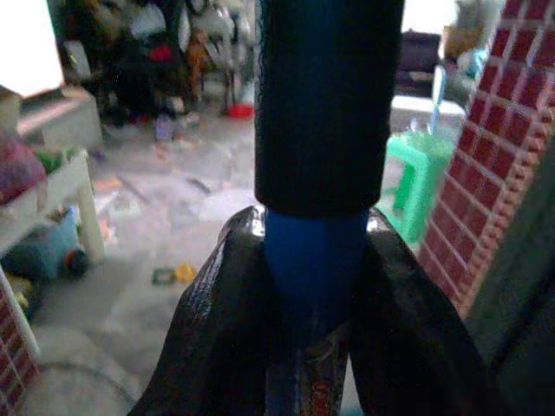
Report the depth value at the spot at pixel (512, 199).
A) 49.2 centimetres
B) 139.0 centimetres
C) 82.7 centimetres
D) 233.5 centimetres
A

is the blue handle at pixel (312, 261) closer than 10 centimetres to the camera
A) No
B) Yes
B

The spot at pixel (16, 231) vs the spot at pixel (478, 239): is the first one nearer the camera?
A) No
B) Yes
A

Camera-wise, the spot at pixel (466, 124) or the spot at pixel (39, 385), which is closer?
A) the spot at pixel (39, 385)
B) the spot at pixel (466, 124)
B

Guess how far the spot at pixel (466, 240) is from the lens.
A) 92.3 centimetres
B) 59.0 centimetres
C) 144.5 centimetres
B

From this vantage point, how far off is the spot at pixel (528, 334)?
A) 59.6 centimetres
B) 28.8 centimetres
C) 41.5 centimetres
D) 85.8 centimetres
A

